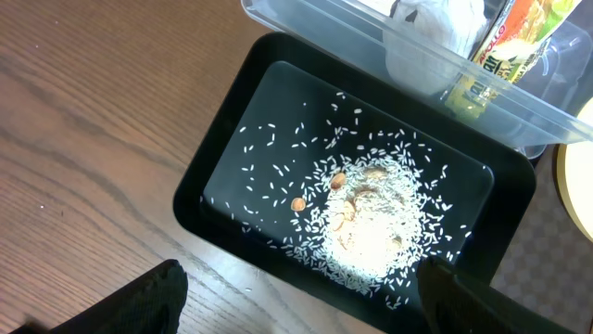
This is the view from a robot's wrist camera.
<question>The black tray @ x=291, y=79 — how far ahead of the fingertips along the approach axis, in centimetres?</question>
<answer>approx. 22.9 cm</answer>
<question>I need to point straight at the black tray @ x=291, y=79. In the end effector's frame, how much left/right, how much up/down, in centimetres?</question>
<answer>left: 0.7 cm and up: 2.1 cm</answer>
